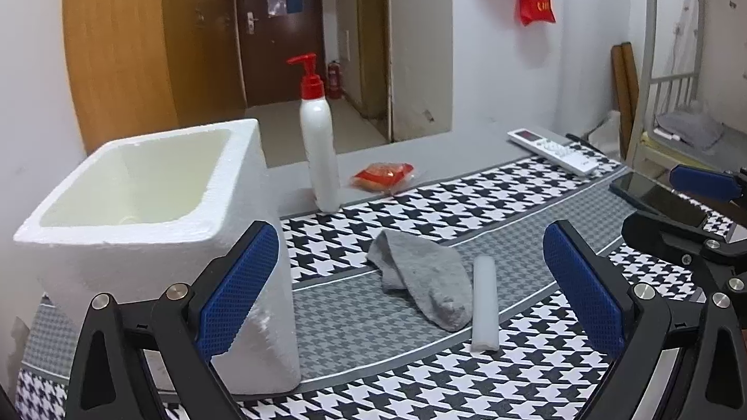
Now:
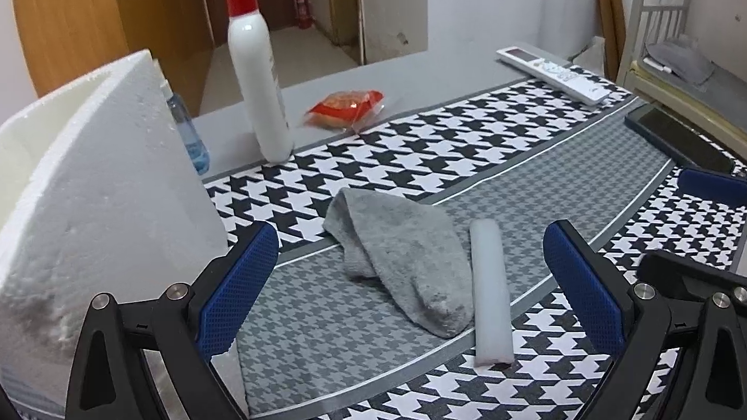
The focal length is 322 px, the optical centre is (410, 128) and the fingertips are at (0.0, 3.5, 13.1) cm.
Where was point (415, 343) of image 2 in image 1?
[429, 334]
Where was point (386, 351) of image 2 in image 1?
[408, 339]
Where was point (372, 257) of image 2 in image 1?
[403, 274]
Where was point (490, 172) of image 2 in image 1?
[492, 226]
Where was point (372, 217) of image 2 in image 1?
[404, 249]
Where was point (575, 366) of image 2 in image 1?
[546, 356]
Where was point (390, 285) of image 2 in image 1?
[414, 294]
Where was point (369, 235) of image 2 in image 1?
[401, 260]
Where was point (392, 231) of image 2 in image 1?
[418, 259]
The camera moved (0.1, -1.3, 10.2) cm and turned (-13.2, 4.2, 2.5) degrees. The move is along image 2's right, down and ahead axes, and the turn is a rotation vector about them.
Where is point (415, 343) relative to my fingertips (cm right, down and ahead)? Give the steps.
Match in image 1: (429, 334)
Lens distortion: large, but it has little effect on this depth
Corrected for the turn = (429, 334) rotated by (13.2, -4.2, -2.5) degrees = (411, 241)
Shift in y = 241 - 343 = -102 px
Pixels from centre = 241 - 128 = 113 px
Depth = (focal length · move down - pixels from centre · move ahead) / shift = (322 · (-1.3) - 113 · 10.2) / (-102) = (-418.6 - 1152.6) / (-102) = -1571.2 / (-102) = 15.4 cm
Right of the camera ≈ 0.3 cm
Down from the camera ≈ 12.2 cm
Offset = (right, down, depth) - fingertips = (0.3, 12.2, 15.4) - (0.0, 3.5, 13.1) = (0.3, 8.7, 2.3) cm
If I closed now, would that point be between the fingertips? no
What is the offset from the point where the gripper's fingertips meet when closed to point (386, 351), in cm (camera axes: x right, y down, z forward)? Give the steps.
Match in image 1: (408, 339)
Lens distortion: large, but it has little effect on this depth
Corrected for the turn = (408, 339) rotated by (13.2, -4.2, -2.5) degrees = (392, 246)
Shift in y = 246 - 351 = -105 px
Pixels from centre = 246 - 128 = 118 px
Depth = (focal length · move down - pixels from centre · move ahead) / shift = (322 · (-1.3) - 118 · 10.2) / (-105) = (-418.6 - 1203.6) / (-105) = -1622.2 / (-105) = 15.4 cm
Right of the camera ≈ -1.3 cm
Down from the camera ≈ 13.0 cm
Offset = (right, down, depth) - fingertips = (-1.3, 13.0, 15.4) - (0.0, 3.5, 13.1) = (-1.3, 9.5, 2.3) cm
If I closed now, would that point be between the fingertips? no
